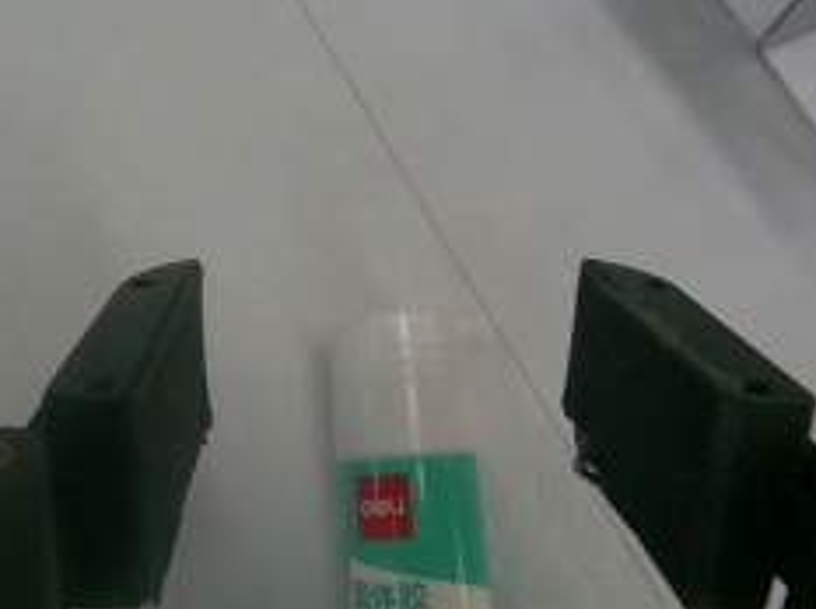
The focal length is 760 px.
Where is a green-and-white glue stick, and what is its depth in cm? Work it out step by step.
Position in the image: (418, 593)
Edge pixels: (346, 514), (479, 501)
Span in the image = sqrt((479 - 346)^2 + (514 - 501)^2) = 134 px
Actual span ≈ 2.3 cm
Depth = focal length * actual span / span in the image = 760 * 2.3 / 134 = 13.0 cm
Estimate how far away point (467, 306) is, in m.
0.163
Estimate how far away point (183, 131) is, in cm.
17.8
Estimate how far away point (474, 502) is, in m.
0.132
